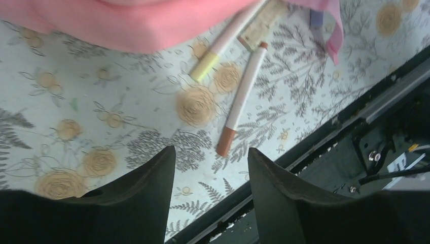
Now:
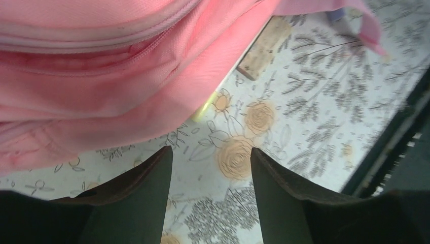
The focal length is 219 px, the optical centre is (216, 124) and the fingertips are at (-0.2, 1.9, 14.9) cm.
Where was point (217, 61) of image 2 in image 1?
[212, 7]
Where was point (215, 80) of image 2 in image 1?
[203, 25]
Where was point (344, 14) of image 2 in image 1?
[322, 24]
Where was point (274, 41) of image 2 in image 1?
[272, 18]
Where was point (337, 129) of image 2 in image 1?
[283, 115]
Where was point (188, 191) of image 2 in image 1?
[141, 117]
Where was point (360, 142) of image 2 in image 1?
[295, 132]
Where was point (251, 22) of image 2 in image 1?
out of view
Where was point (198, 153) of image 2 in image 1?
[162, 87]
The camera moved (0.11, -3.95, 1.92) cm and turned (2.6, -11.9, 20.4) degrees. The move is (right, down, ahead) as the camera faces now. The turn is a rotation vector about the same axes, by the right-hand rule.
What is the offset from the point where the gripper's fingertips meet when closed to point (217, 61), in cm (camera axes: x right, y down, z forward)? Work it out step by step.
Match in image 1: (212, 7)
Lens distortion: small
Corrected for the turn = (212, 7) rotated by (-2.6, 11.9, -20.4) degrees = (218, 20)
Shift in y = 20 − 61 = -41 px
Pixels from centre = 20 − 124 = -104 px
Depth = (focal length × move down − pixels from centre × move ahead) ÷ shift = (219 × (-3.95) − (-104) × 1.92) ÷ (-41) = (-865.05 − (-199.68)) ÷ (-41) = -665.37 ÷ (-41) = 16.2 cm
Right of the camera = (x − centre x) × depth ÷ focal length = (217 − 216) × 16.2 ÷ 219 = 0.1 cm
Down from the camera = (y − centre y) × depth ÷ focal length = (61 − 124) × 16.2 ÷ 219 = -4.7 cm
From the fingertips = (right, down, depth) − fingertips = (0.1, -4.7, 16.2) − (-0.2, 1.9, 14.9) = (0.3, -6.6, 1.3) cm
If I closed now, would that point be between the fingertips? no
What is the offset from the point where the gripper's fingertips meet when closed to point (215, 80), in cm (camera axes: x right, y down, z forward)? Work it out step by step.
Match in image 1: (203, 25)
Lens distortion: small
Corrected for the turn = (203, 25) rotated by (-2.6, 11.9, -20.4) degrees = (216, 40)
Shift in y = 40 − 80 = -40 px
Pixels from centre = 40 − 124 = -84 px
Depth = (focal length × move down − pixels from centre × move ahead) ÷ shift = (219 × (-3.95) − (-84) × 1.92) ÷ (-40) = (-865.05 − (-161.28)) ÷ (-40) = -703.77 ÷ (-40) = 17.6 cm
Right of the camera = (x − centre x) × depth ÷ focal length = (215 − 216) × 17.6 ÷ 219 = -0.1 cm
Down from the camera = (y − centre y) × depth ÷ focal length = (80 − 124) × 17.6 ÷ 219 = -3.5 cm
From the fingertips = (right, down, depth) − fingertips = (-0.1, -3.5, 17.6) − (-0.2, 1.9, 14.9) = (0.1, -5.4, 2.7) cm
If I closed now, would that point be between the fingertips? no
